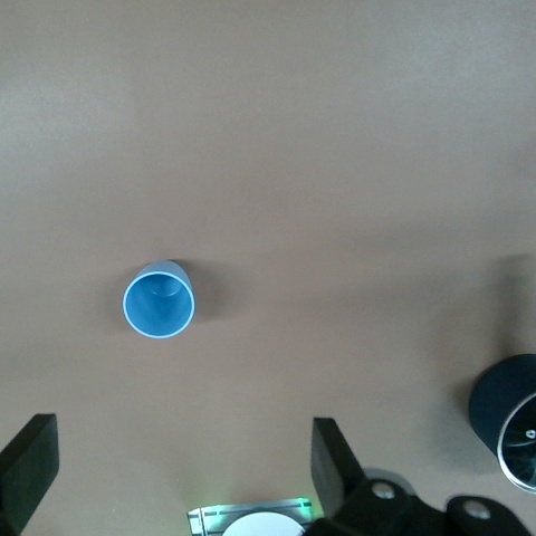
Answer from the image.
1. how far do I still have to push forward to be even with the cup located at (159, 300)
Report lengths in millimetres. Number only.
406
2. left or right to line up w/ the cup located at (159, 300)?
left
